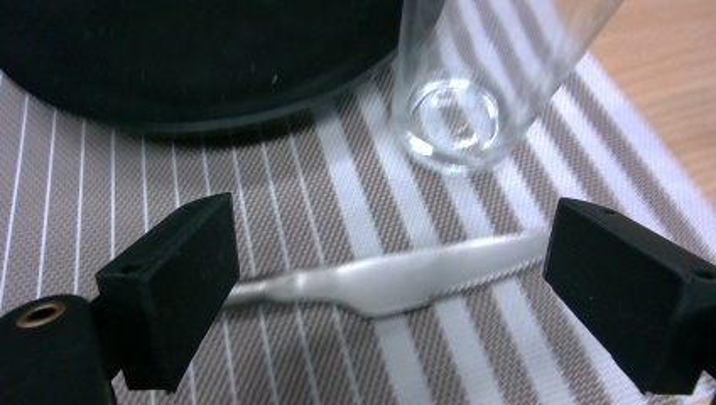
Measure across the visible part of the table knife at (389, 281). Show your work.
Actual size ≈ 2.1 cm
Edges: (385, 255), (395, 313)
Apparent size = √((395 − 385)² + (313 − 255)²) = 59 px
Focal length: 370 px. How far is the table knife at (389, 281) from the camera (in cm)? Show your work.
Distance = focal length × actual size ÷ apparent size = 370 × 2.1 ÷ 59 = 13.2 cm
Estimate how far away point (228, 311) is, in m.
0.13
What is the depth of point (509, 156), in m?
0.16
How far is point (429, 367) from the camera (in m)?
0.12
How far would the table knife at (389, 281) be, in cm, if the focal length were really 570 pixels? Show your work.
Distance = focal length × actual size ÷ apparent size = 570 × 2.1 ÷ 59 = 20.3 cm
